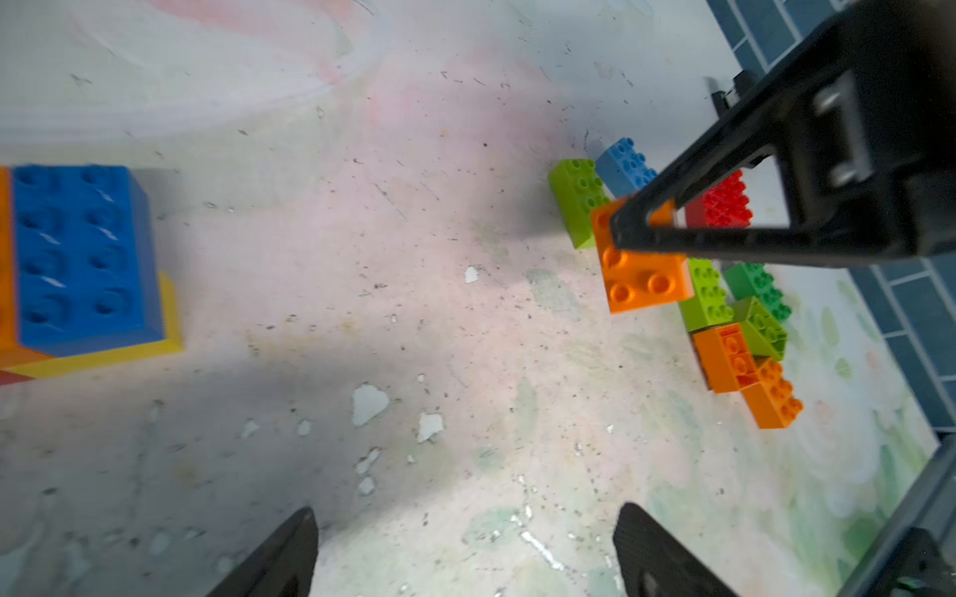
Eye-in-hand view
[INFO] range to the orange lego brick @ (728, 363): 10.1in
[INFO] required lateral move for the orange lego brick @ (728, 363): right
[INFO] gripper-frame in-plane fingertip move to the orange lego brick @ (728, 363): 7.9in to the right; 2.2in down
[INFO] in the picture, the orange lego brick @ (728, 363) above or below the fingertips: above
